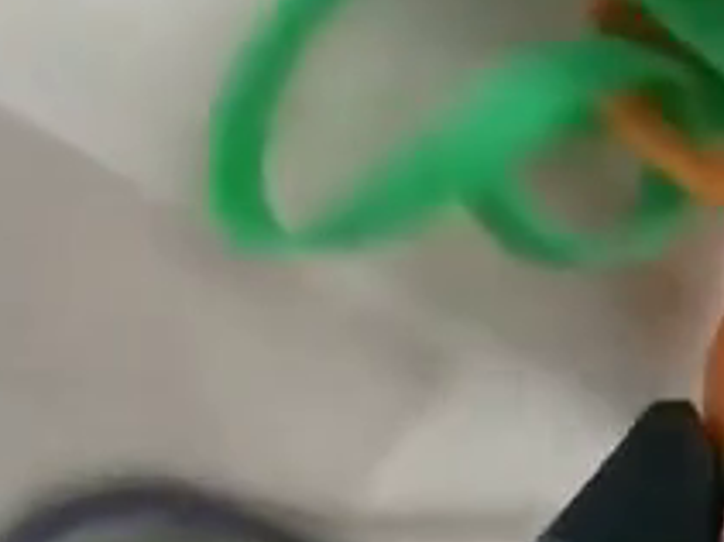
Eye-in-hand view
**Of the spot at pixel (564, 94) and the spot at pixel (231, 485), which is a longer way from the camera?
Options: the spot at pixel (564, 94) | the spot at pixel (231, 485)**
the spot at pixel (231, 485)

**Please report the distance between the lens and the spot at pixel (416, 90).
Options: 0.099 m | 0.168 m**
0.099 m

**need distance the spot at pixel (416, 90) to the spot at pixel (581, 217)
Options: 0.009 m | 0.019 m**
0.019 m

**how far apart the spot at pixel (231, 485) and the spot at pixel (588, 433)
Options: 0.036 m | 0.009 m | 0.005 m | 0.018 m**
0.036 m

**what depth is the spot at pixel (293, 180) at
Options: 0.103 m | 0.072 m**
0.103 m

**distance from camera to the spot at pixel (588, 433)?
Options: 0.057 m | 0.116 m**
0.116 m

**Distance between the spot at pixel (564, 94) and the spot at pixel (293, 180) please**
0.025 m

